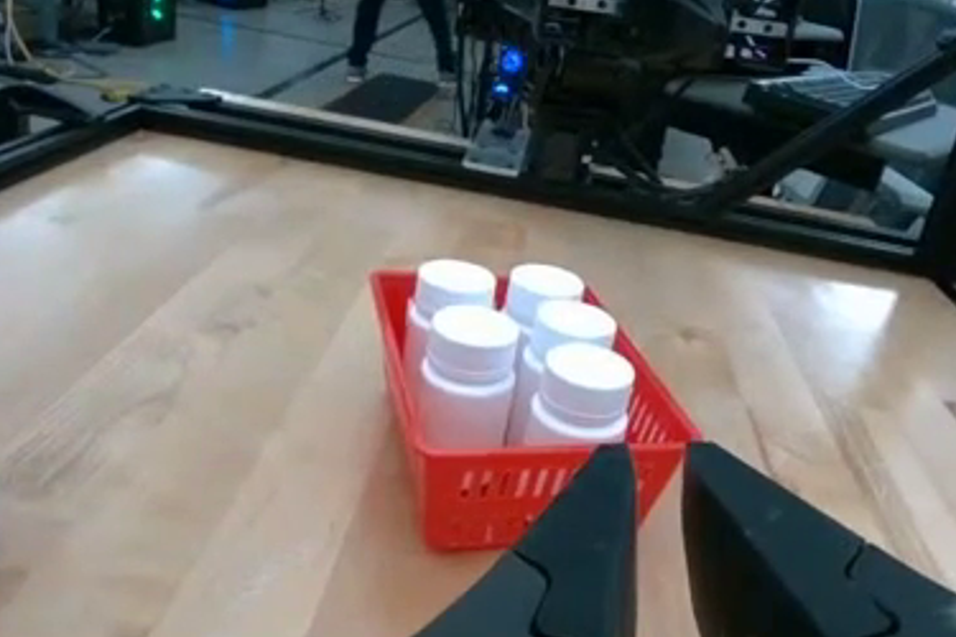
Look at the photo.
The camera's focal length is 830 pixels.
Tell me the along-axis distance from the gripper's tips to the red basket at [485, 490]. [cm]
16.5
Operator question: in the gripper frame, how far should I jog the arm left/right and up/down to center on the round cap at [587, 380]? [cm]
left by 0.6, down by 7.4
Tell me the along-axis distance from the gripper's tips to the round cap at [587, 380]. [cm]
19.4
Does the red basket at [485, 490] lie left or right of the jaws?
left
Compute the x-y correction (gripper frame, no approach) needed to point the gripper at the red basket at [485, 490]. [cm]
left by 4.3, down by 10.4
